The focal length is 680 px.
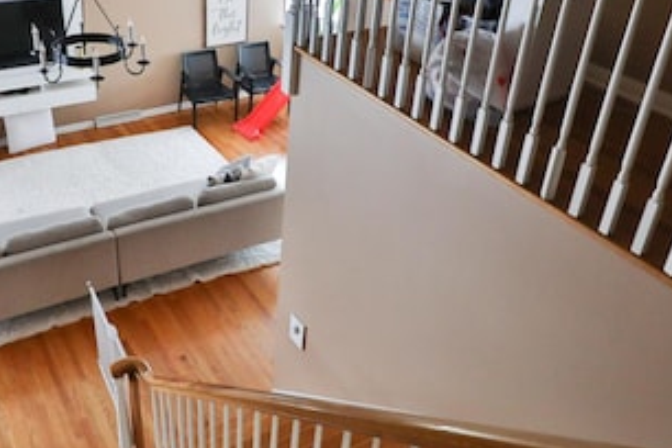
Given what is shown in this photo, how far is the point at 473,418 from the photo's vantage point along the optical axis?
2.84 m

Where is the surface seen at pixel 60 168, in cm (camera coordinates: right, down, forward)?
(-308, -63, 725)

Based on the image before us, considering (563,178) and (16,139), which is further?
(16,139)

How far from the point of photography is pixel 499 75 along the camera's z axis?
2521 millimetres

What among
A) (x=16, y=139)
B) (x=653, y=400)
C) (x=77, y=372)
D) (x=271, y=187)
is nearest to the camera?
(x=653, y=400)

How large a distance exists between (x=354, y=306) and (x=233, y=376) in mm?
1939

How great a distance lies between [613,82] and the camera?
1.92 meters

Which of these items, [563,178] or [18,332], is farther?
[18,332]

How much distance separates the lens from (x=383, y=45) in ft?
10.9

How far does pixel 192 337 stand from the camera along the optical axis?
530cm

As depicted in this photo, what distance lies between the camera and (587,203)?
7.45 ft

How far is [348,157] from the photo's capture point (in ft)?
10.4

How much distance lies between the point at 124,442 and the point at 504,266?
2.33 metres

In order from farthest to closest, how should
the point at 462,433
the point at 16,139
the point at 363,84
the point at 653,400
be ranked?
the point at 16,139 > the point at 363,84 > the point at 653,400 > the point at 462,433

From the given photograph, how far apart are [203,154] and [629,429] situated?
6215mm

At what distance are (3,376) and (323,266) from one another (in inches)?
109

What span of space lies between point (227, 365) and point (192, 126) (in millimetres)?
4109

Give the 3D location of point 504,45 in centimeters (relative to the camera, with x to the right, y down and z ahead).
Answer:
(58, -64, 244)

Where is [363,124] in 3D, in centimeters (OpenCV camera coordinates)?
(11, -45, 301)

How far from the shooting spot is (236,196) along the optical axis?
5647 mm

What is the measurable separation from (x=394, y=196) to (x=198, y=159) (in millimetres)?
5153

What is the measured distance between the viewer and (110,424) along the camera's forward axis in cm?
450

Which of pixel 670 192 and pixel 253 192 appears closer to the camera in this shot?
pixel 670 192
